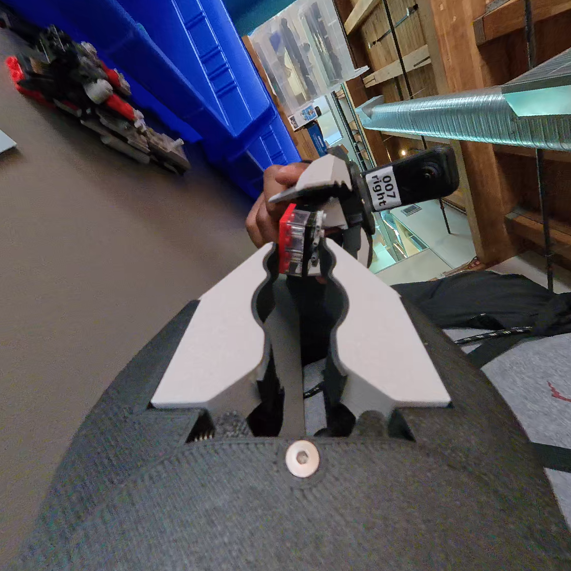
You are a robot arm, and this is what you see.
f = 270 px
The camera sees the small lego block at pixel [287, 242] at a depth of 14 cm.
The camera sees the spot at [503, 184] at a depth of 352 cm.
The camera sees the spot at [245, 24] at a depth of 51 cm.
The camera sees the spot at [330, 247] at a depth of 12 cm.
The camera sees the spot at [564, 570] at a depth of 4 cm.
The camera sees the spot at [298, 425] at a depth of 26 cm.
